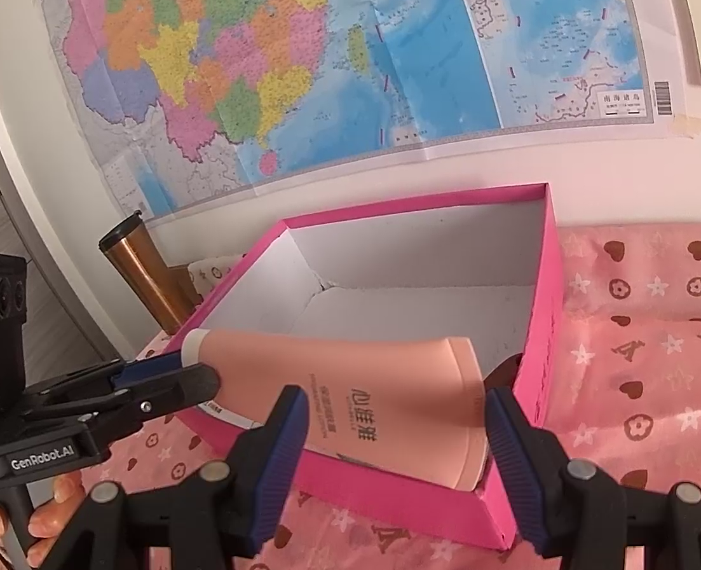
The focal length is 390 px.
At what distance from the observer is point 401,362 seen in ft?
0.402

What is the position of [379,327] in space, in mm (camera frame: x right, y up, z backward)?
(29, -42, -394)

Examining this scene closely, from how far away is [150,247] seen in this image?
556 millimetres

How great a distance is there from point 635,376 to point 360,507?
0.219 m

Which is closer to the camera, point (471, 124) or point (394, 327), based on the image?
point (471, 124)

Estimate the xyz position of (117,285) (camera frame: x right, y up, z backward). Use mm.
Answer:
(-752, 5, -1100)

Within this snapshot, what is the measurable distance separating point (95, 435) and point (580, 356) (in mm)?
317

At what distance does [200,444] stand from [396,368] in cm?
32.4

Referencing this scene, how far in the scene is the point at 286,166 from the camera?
44.6cm

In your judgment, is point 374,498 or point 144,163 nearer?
point 374,498

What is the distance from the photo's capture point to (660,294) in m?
0.265

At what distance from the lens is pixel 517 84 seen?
26.7cm

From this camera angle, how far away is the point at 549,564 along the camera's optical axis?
0.155 meters

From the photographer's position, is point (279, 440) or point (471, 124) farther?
point (471, 124)

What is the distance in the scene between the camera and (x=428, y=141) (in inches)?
13.42

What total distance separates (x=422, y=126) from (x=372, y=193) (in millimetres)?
101

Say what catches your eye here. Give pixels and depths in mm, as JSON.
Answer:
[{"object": "brown flask", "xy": [145, 273], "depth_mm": 550}, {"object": "box", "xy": [529, 342], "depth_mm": 169}, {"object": "pink patterned cover", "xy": [694, 438], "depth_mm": 163}]

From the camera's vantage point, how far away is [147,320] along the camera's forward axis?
3.803 ft
